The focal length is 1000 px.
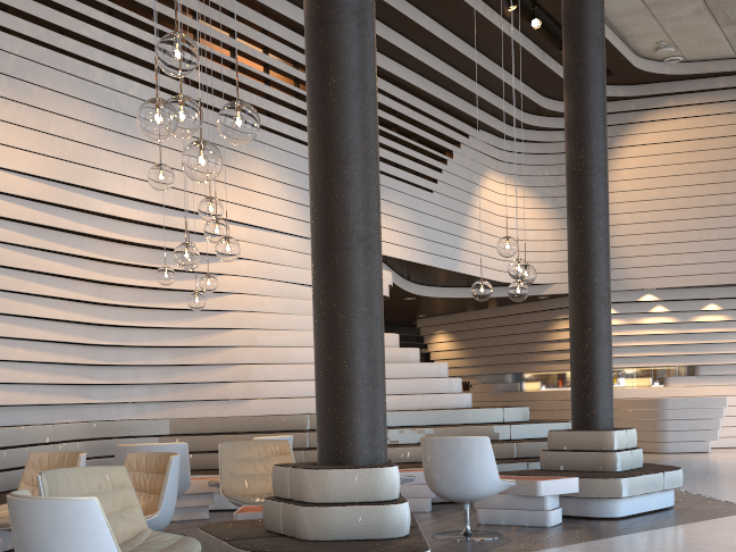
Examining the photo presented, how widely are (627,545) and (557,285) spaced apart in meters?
10.6

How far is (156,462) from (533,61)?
10478mm

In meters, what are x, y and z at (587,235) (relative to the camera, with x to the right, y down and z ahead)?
(1.95, -0.34, 9.11)

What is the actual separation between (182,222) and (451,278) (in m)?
7.08

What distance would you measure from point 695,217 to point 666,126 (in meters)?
1.55

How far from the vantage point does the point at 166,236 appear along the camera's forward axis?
9501mm

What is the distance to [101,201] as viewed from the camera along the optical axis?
28.5 ft

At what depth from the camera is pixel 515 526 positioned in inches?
309

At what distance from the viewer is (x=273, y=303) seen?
34.9 feet

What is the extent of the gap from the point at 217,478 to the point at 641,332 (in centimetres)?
1030

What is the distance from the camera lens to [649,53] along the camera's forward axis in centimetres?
1597

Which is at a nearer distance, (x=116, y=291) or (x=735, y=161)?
(x=116, y=291)

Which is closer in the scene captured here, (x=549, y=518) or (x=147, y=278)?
(x=549, y=518)

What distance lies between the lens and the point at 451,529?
7728 millimetres

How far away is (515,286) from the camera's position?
317 inches

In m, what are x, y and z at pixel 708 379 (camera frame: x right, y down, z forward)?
(5.88, 1.80, 17.43)

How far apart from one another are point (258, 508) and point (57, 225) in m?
3.28

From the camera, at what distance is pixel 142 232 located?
9.23 metres

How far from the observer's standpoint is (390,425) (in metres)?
10.5

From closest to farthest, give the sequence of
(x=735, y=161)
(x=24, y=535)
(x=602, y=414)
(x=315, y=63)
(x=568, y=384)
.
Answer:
(x=24, y=535)
(x=315, y=63)
(x=602, y=414)
(x=735, y=161)
(x=568, y=384)

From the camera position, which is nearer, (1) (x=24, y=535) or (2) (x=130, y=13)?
(1) (x=24, y=535)

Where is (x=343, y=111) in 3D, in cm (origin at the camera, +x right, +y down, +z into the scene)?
(-13, -82, 527)

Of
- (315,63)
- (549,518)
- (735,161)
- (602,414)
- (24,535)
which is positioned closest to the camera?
(24,535)
